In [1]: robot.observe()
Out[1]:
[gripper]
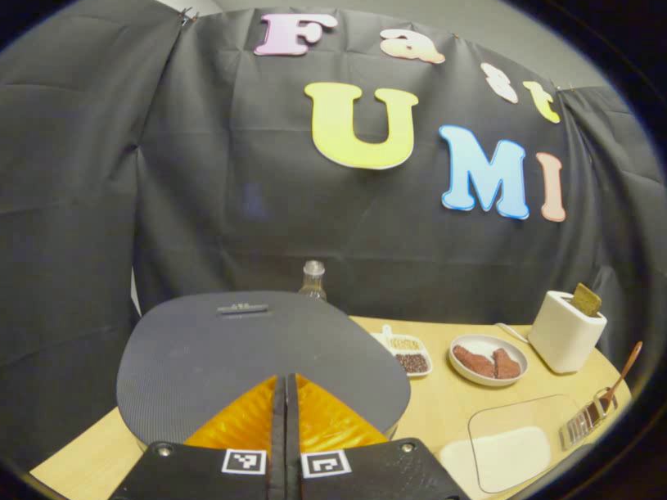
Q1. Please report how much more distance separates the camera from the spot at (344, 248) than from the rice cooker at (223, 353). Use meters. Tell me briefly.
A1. The spot at (344, 248) sits 0.556 metres further back.

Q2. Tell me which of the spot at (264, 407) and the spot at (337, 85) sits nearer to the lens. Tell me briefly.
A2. That would be the spot at (264, 407).

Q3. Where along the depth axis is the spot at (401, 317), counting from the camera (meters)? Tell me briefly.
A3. Maybe 0.780 metres.

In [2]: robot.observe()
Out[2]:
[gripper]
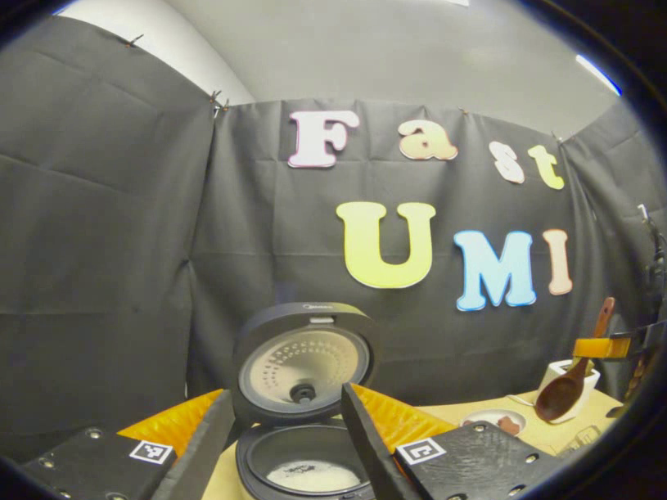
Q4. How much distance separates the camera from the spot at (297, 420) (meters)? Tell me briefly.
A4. I'd say 0.379 metres.

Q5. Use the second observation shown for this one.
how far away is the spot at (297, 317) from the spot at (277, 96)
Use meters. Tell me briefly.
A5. roughly 3.186 metres

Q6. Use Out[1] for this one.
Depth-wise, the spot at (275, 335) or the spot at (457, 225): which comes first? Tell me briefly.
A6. The spot at (275, 335) is closest.

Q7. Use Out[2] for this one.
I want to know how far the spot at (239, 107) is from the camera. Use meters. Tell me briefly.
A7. Maybe 1.093 metres.

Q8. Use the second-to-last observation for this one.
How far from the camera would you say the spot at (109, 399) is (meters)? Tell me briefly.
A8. Close to 0.467 metres.

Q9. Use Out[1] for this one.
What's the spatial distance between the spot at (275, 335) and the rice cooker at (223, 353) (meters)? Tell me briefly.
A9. 0.049 metres or so.

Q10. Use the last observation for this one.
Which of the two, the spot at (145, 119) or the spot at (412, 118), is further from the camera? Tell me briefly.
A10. The more distant is the spot at (412, 118).

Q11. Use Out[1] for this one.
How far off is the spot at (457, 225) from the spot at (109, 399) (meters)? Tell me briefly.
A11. Close to 1.275 metres.

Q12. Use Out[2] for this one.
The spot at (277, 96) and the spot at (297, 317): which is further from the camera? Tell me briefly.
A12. The spot at (277, 96) is further.

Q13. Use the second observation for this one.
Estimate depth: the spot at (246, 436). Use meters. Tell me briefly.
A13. Roughly 0.322 metres from the viewpoint.

